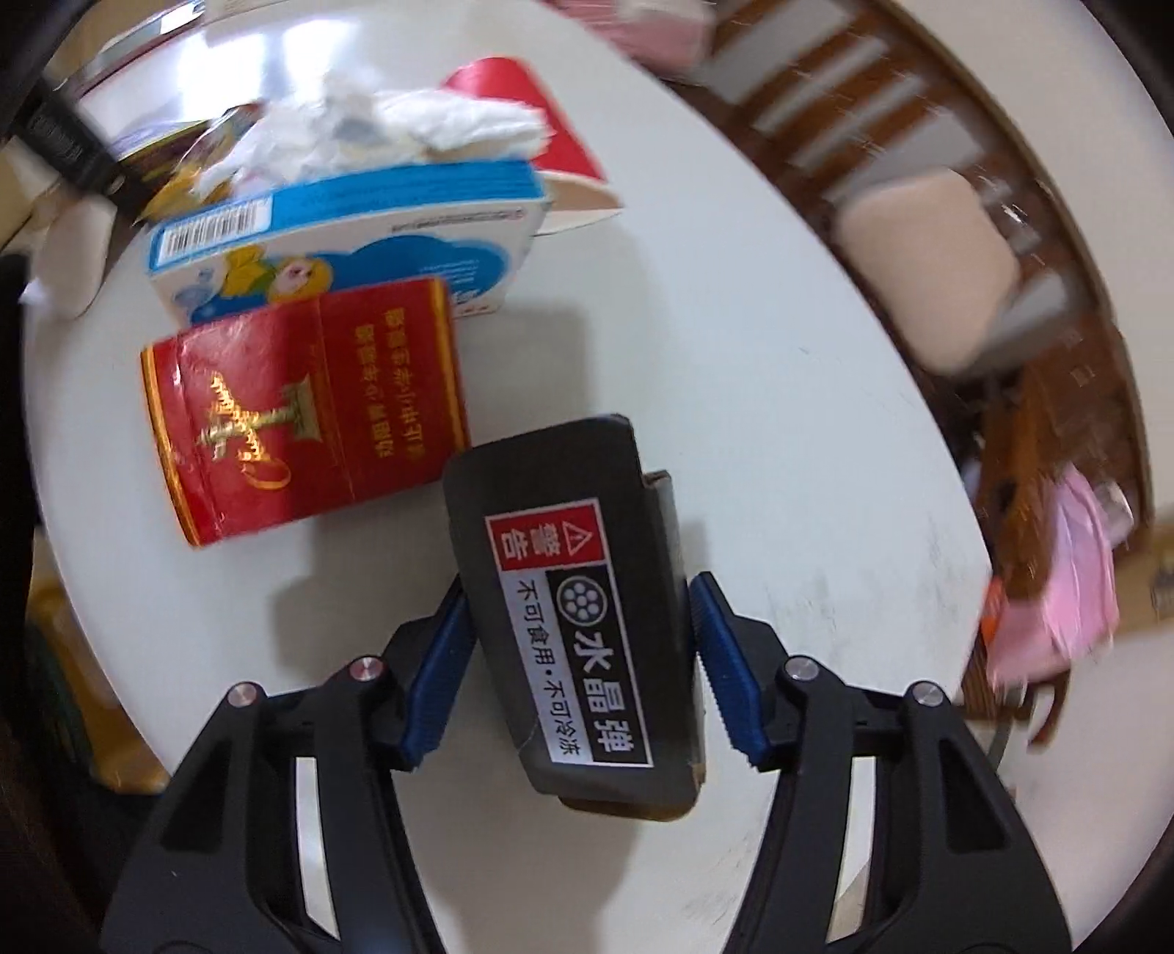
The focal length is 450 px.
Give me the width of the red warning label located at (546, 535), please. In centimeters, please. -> My estimate is 1.3 centimeters.
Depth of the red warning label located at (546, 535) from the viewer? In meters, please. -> Somewhere near 0.091 meters.
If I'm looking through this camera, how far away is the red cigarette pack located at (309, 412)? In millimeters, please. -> 93 millimeters from the camera.
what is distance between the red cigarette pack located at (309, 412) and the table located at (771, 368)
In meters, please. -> I'd say 0.203 meters.
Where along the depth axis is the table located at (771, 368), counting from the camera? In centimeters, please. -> Close to 21.2 centimeters.
